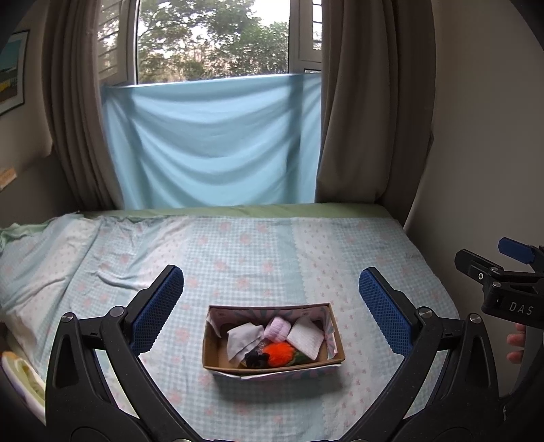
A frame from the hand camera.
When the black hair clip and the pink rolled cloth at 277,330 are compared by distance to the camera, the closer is the black hair clip.
